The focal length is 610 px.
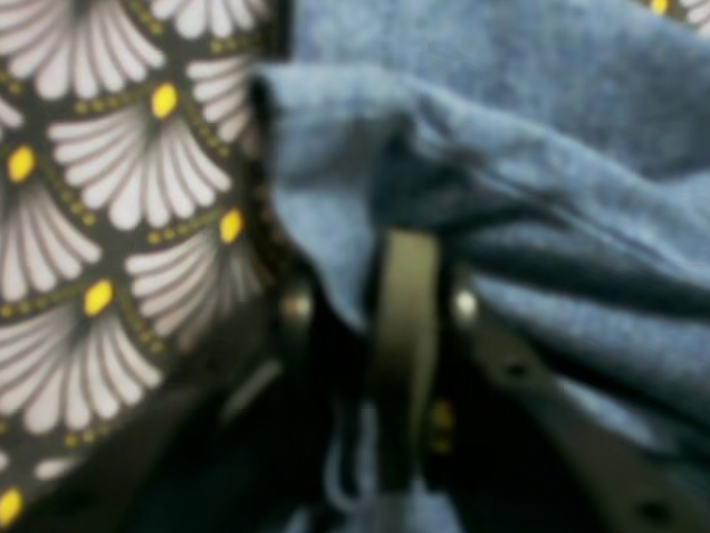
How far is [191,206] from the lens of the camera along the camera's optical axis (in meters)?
0.106

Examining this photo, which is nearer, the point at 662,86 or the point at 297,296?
the point at 297,296

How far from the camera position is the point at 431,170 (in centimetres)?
10.9

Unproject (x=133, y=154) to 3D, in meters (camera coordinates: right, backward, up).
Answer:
(-0.038, -0.105, 0.019)

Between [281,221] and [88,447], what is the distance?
0.049 meters

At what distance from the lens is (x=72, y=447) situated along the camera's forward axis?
9.7cm

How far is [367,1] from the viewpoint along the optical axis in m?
0.112

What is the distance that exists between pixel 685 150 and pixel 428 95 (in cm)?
5.5

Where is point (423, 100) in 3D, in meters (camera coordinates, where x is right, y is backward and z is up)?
(0.012, -0.108, 0.028)

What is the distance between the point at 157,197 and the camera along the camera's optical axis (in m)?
0.105

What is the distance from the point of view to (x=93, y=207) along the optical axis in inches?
4.05

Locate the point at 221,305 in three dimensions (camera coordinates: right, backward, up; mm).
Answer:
(-23, -105, -7)

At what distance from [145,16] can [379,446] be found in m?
0.084

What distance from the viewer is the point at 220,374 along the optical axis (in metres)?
0.083

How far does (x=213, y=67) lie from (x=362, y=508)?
0.082 m

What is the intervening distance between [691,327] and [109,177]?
0.354 ft

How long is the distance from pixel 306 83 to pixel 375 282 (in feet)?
0.117

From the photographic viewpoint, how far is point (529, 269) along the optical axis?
0.112m

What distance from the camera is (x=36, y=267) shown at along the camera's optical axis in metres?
0.100
